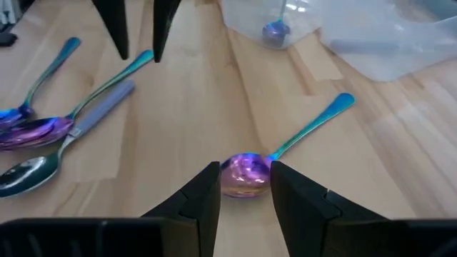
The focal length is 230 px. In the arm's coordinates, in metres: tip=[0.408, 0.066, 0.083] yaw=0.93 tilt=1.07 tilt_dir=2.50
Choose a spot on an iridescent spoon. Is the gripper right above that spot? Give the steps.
Iridescent spoon: at (245, 173)
Spot straight below the gripper: (238, 235)
Gap right in the picture ≈ 0.006 m
Gap up in the picture ≈ 0.038 m
Picture right, in the arm's axes = (cos(yaw), sin(yaw)) = (cos(0.93), sin(0.93)) = (0.598, 0.802)
Picture up, in the arm's axes = (-sin(yaw), cos(yaw)) = (-0.802, 0.598)
Move = gap right × picture right + gap up × picture up = 0.006 × (0.598, 0.802) + 0.038 × (-0.802, 0.598) = (-0.027, 0.028) m
Target = tip + move = (0.408, 0.066) + (-0.027, 0.028) = (0.381, 0.094) m
Length of the move = √((-0.027)² + 0.028²) = 0.039 m
Lined up (within 0.02 m)? 0.039 ≥ 0.02, so no
